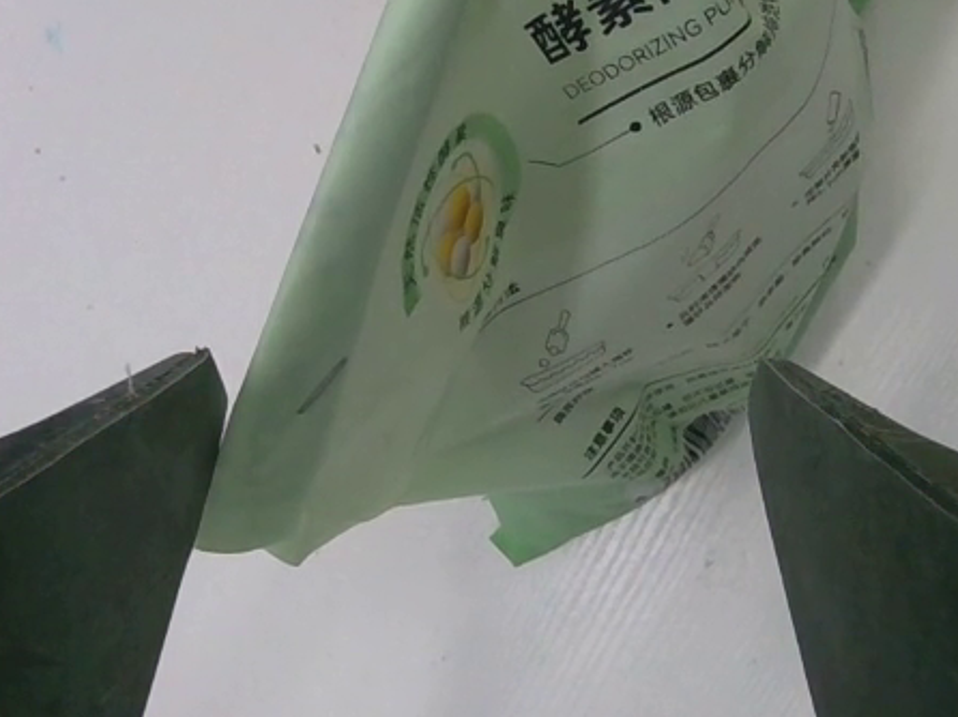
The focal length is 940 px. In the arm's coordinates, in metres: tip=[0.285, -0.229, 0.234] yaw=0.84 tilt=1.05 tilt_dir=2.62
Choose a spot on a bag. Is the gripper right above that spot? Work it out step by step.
Bag: at (576, 241)
Going straight down, the gripper lands at: (659, 377)
Offset right in the image ~ -0.009 m
Offset up in the image ~ 0.032 m
Image right, in the arm's axes = (cos(yaw), sin(yaw)) = (cos(0.84), sin(0.84)) = (0.667, 0.745)
Image up, in the arm's axes = (-sin(yaw), cos(yaw)) = (-0.745, 0.667)
Move = offset right * image right + offset up * image up = -0.009 * (0.667, 0.745) + 0.032 * (-0.745, 0.667) = (-0.030, 0.015) m
Target = tip + move = (0.285, -0.229) + (-0.030, 0.015) = (0.255, -0.214) m
Distance to move = sqrt((-0.030)**2 + 0.015**2) = 0.034 m
Lined up (within 0.02 m)? 0.034 >= 0.02, so no
